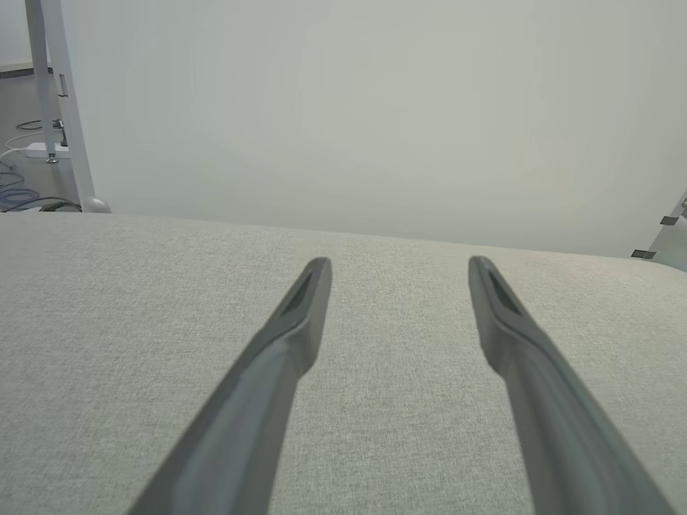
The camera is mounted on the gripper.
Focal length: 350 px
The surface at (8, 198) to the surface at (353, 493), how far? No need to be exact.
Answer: 142 cm
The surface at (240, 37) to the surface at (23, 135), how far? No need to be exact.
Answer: 152 cm
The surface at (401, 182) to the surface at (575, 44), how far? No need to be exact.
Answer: 37 cm
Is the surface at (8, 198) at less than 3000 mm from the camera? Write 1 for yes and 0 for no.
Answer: 1
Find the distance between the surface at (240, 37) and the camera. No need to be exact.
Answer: 54 cm
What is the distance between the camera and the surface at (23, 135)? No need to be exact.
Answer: 151 cm
